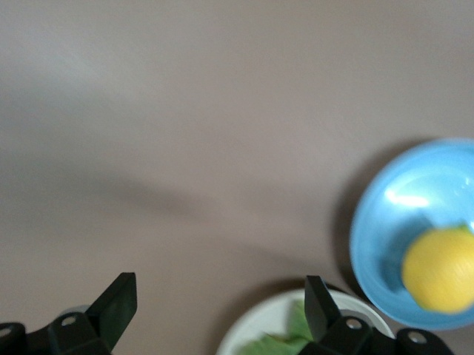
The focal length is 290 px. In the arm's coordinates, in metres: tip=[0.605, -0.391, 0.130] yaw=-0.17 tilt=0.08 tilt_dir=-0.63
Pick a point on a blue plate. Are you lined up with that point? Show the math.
Blue plate: at (422, 191)
Where the gripper would land: (220, 224)
Error right in the picture ≈ 0.211 m
Error up in the picture ≈ 0.031 m
Picture right, in the arm's axes = (cos(yaw), sin(yaw)) = (cos(-0.17), sin(-0.17)) = (0.986, -0.169)
Picture up, in the arm's axes = (-sin(yaw), cos(yaw)) = (0.169, 0.986)
Move = error right × picture right + error up × picture up = 0.211 × (0.986, -0.169) + 0.031 × (0.169, 0.986) = (0.213, -0.005) m
New position = tip + move = (0.605, -0.391) + (0.213, -0.005) = (0.818, -0.396) m
Length of the move = √(0.213² + (-0.005)²) = 0.213 m
Lined up (within 0.02 m)? 0.213 ≥ 0.02, so no
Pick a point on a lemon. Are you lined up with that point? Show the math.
Lemon: at (438, 260)
Where the gripper would land: (220, 224)
Error right in the picture ≈ 0.200 m
Error up in the picture ≈ -0.025 m
Picture right, in the arm's axes = (cos(yaw), sin(yaw)) = (cos(-0.17), sin(-0.17)) = (0.986, -0.169)
Picture up, in the arm's axes = (-sin(yaw), cos(yaw)) = (0.169, 0.986)
Move = error right × picture right + error up × picture up = 0.200 × (0.986, -0.169) + (-0.025) × (0.169, 0.986) = (0.193, -0.058) m
New position = tip + move = (0.605, -0.391) + (0.193, -0.058) = (0.798, -0.449) m
Length of the move = √(0.193² + (-0.058)²) = 0.202 m
Lined up (within 0.02 m)? 0.202 ≥ 0.02, so no
